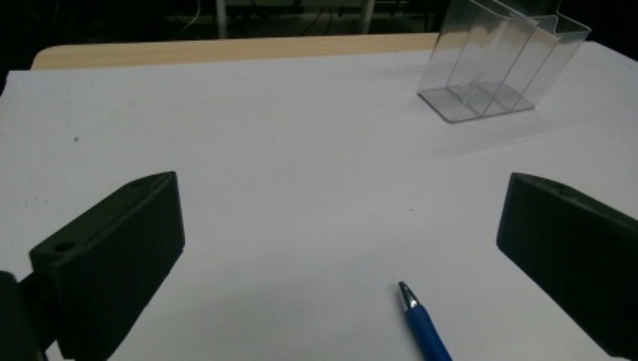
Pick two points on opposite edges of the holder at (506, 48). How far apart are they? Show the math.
Actual size ≈ 13.5 cm
Opposite edges: (429, 61), (568, 61)
Apparent size = 568 − 429 = 139 px
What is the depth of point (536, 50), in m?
0.295
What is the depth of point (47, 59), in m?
0.340
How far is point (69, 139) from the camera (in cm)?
24.2
